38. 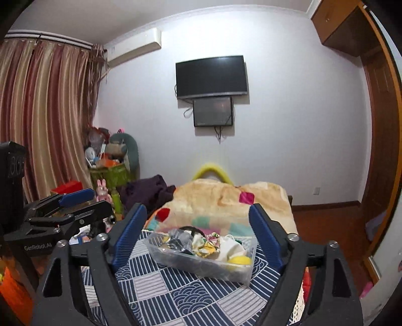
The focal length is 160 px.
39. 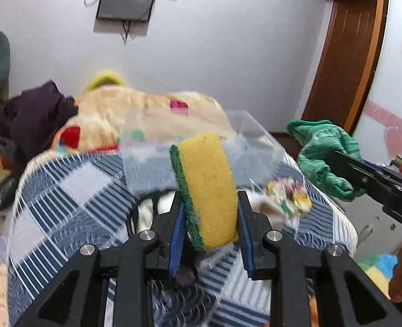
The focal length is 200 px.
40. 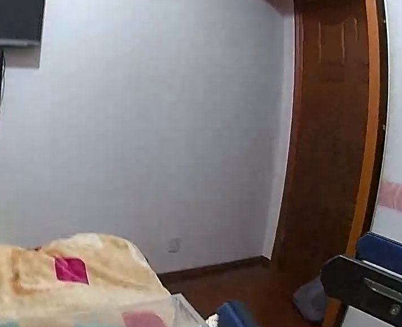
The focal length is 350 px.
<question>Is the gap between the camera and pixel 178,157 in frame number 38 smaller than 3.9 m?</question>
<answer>Yes</answer>
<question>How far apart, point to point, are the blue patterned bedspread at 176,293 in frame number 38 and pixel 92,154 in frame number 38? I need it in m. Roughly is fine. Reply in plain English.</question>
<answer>Pixel 92,154 in frame number 38 lies at a distance from the blue patterned bedspread at 176,293 in frame number 38 of about 2.0 m.</answer>
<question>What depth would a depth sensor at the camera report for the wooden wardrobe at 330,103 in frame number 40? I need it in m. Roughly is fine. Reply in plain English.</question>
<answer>The depth of the wooden wardrobe at 330,103 in frame number 40 is 2.2 m.</answer>
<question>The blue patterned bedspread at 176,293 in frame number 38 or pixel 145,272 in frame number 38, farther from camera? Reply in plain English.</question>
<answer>Given the blue patterned bedspread at 176,293 in frame number 38 and pixel 145,272 in frame number 38, the farther one from the lens is pixel 145,272 in frame number 38.</answer>
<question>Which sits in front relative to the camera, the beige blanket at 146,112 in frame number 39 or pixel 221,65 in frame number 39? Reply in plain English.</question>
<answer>Comparing the beige blanket at 146,112 in frame number 39 and pixel 221,65 in frame number 39, the smaller distance from the camera belongs to the beige blanket at 146,112 in frame number 39.</answer>
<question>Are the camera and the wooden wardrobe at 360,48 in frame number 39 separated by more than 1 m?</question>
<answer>Yes</answer>
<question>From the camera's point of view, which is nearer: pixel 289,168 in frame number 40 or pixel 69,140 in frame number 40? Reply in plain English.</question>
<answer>When pixel 289,168 in frame number 40 and pixel 69,140 in frame number 40 are compared by distance to the camera, the closer is pixel 69,140 in frame number 40.</answer>
